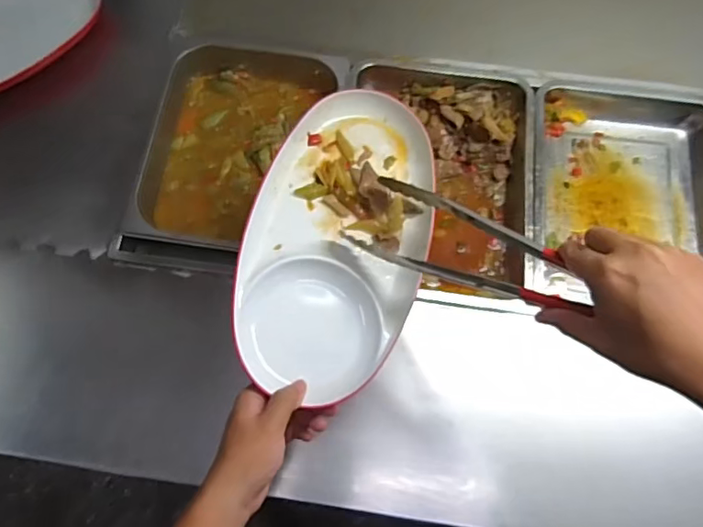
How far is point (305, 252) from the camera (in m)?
0.531
